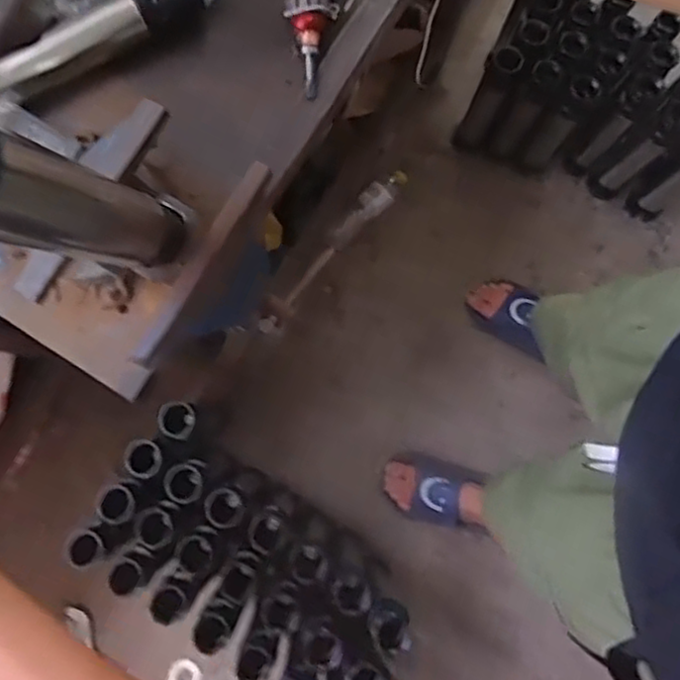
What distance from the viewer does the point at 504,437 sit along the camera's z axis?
4.678 feet

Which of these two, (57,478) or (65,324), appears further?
(57,478)

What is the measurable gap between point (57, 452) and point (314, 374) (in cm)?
53.7

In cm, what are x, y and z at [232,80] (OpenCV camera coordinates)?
(-13.6, -32.7, 78.4)

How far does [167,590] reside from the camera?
106.4cm

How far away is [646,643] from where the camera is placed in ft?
1.712

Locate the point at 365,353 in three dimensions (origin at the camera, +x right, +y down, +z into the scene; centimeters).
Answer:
(5.5, 2.1, 145.4)

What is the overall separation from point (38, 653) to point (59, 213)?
24.3 cm

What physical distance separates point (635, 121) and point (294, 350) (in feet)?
2.749

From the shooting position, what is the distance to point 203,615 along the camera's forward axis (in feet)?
3.498

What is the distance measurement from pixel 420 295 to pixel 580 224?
0.423 metres

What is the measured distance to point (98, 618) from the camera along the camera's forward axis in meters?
1.424

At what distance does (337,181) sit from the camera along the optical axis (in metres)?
1.474

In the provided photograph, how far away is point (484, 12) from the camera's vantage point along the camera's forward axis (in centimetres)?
153.5

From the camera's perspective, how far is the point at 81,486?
4.550ft

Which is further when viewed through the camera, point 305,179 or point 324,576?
point 305,179

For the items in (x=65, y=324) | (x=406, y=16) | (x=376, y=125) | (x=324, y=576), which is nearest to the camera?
(x=65, y=324)

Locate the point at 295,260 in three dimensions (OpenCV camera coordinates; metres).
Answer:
(-0.098, -0.180, 1.432)

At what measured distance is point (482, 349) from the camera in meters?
1.464

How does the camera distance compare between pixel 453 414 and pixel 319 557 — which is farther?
pixel 453 414

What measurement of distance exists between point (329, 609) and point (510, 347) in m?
0.664

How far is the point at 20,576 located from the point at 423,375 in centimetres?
91.4

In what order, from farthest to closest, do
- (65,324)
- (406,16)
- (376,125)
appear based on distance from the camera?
(376,125), (406,16), (65,324)
